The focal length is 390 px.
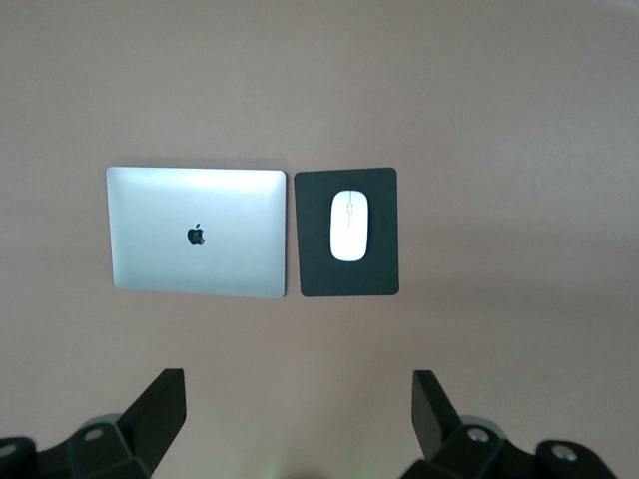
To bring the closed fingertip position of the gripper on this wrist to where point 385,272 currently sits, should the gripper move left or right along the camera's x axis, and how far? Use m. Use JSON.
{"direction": "right", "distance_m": 0.114}

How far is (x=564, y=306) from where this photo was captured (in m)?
0.623

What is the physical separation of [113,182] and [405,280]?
20.28 inches

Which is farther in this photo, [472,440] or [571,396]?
[571,396]

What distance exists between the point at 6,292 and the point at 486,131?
2.871 ft

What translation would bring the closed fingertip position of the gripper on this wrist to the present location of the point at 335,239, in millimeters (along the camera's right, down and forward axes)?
(31, -68, 452)

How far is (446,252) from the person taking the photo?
2.047 ft

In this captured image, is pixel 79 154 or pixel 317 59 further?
pixel 79 154

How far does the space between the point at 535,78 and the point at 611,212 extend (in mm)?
237

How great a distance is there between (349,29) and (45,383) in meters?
0.829

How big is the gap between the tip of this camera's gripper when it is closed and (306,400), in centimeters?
56.7

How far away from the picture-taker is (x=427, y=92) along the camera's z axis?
1.920 feet

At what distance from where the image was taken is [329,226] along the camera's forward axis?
63.1 centimetres

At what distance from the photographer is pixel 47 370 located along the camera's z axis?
0.721 metres

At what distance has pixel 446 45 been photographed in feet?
1.877

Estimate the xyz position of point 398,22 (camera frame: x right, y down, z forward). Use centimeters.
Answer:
(11.4, -33.0, 57.2)

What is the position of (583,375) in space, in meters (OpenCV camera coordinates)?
(0.435, 0.220, 0.640)

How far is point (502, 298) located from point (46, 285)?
795 mm

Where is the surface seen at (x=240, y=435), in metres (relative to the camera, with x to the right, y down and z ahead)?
(-0.152, 0.354, 0.710)

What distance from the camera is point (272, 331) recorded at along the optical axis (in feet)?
2.201

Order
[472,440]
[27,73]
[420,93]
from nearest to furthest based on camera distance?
[472,440]
[420,93]
[27,73]

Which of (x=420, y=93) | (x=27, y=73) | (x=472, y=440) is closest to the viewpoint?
(x=472, y=440)

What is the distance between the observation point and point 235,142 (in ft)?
2.039

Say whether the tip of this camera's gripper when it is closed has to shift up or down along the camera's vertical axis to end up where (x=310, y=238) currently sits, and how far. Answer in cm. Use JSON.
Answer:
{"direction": "up", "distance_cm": 7.2}

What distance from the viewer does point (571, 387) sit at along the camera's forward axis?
64.5 cm

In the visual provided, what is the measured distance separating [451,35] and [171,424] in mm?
621

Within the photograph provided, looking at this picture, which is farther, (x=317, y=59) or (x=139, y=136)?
(x=139, y=136)
